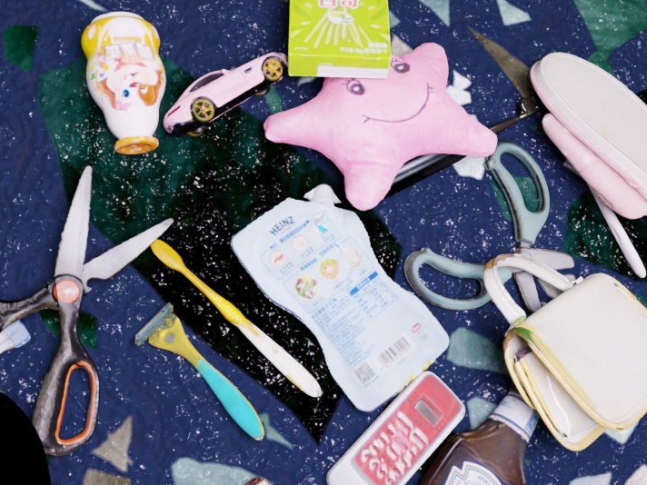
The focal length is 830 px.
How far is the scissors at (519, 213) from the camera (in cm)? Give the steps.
Edge pixels: (537, 162), (425, 300)
Actual size across the view ≈ 16.5 cm
Size in the image = √((537 - 425)² + (300 - 162)²) = 178 px
Distance from the camera = focal length × actual size / size in the image = 830 × 16.5 / 178 = 76.9 cm
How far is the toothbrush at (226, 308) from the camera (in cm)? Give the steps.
Edge pixels: (154, 242), (320, 396)
Actual size across the view ≈ 19.1 cm
Size in the image = √((320 - 154)² + (396 - 242)²) = 226 px
Distance from the camera = focal length × actual size / size in the image = 830 × 19.1 / 226 = 70.1 cm
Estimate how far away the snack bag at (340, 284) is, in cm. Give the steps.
Edge pixels: (274, 206), (408, 383)
Actual size across the view ≈ 19.1 cm
Size in the image = √((408 - 274)² + (383 - 206)²) = 222 px
Distance from the camera = focal length × actual size / size in the image = 830 × 19.1 / 222 = 71.4 cm
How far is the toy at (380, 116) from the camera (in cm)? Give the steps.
Edge pixels: (266, 138), (447, 57)
Actual size across the view ≈ 17.3 cm
Size in the image = √((447 - 266)² + (138 - 57)²) = 198 px
Distance from the camera = focal length × actual size / size in the image = 830 × 17.3 / 198 = 72.5 cm
